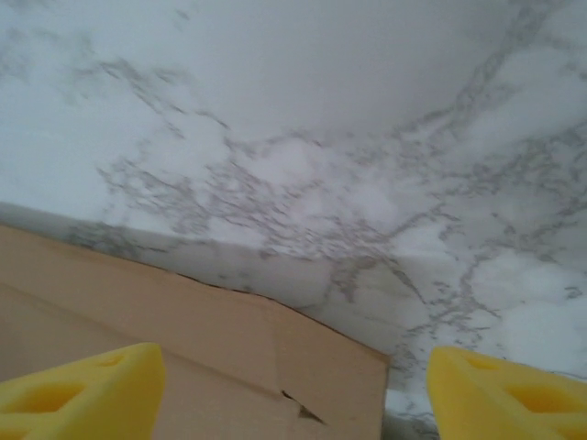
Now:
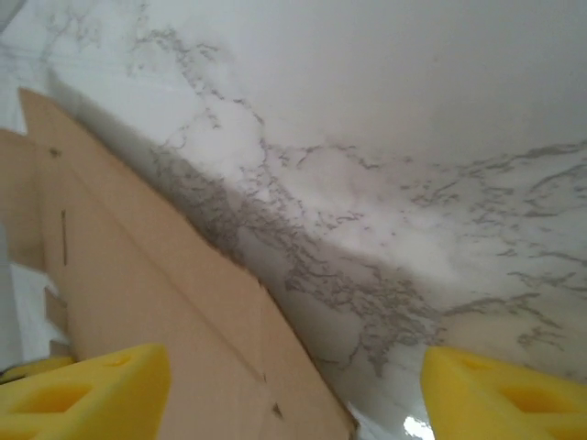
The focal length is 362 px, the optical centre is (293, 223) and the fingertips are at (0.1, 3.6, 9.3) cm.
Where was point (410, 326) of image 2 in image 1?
[368, 253]
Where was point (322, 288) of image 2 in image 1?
[295, 247]
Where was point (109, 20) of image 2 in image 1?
[40, 56]
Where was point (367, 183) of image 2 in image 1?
[322, 157]
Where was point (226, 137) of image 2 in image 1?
[190, 144]
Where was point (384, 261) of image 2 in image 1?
[342, 210]
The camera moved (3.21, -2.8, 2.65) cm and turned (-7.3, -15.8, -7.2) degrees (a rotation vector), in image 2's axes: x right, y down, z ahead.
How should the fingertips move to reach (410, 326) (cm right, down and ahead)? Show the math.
Match in image 1: (368, 253)
Lens distortion: small
With the camera's turn undone = (368, 253) rotated by (7.3, 15.8, 7.2) degrees = (479, 224)
Shift in y = 224 - 326 = -102 px
Pixels from centre = 224 - 223 = 1 px
Depth = (focal length × move down - pixels from centre × move ahead) / shift = (362 × (-2.8) - 1 × 2.65) / (-102) = (-1013.6 - 2.65) / (-102) = -1016.25 / (-102) = 10.0 cm
Right of the camera = (x - centre x) × depth / focal length = (410 - 293) × 10.0 / 362 = 3.2 cm
Down from the camera = (y - centre y) × depth / focal length = (326 - 223) × 10.0 / 362 = 2.8 cm
From the fingertips = (right, down, depth) - fingertips = (3.2, 2.8, 10.0) - (0.1, 3.6, 9.3) = (3.1, -0.8, 0.7) cm
Is that point where the fingertips would close? maybe
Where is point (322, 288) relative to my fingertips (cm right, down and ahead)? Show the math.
Match in image 1: (295, 247)
Lens distortion: small
With the camera's turn undone = (295, 247) rotated by (7.3, 15.8, 7.2) degrees = (397, 207)
Shift in y = 207 - 288 = -81 px
Pixels from centre = 207 - 223 = -16 px
Depth = (focal length × move down - pixels from centre × move ahead) / shift = (362 × (-2.8) - (-16) × 2.65) / (-81) = (-1013.6 - (-42.4)) / (-81) = -971.2 / (-81) = 12.0 cm
Right of the camera = (x - centre x) × depth / focal length = (322 - 293) × 12.0 / 362 = 1.0 cm
Down from the camera = (y - centre y) × depth / focal length = (288 - 223) × 12.0 / 362 = 2.2 cm
From the fingertips = (right, down, depth) - fingertips = (1.0, 2.2, 12.0) - (0.1, 3.6, 9.3) = (0.9, -1.4, 2.7) cm
Is that point where the fingertips would close? no
